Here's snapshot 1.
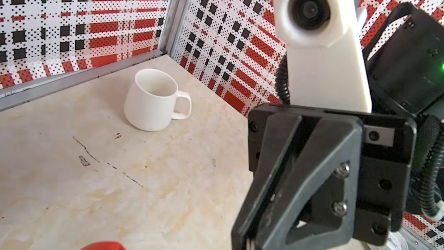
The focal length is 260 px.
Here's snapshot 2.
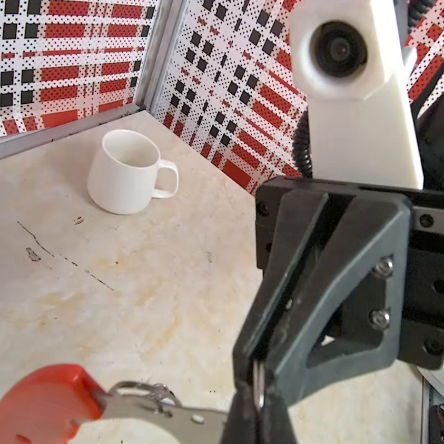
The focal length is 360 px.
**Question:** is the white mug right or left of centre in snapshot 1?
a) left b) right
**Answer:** a) left

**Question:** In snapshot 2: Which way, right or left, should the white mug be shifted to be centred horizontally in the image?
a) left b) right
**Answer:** b) right

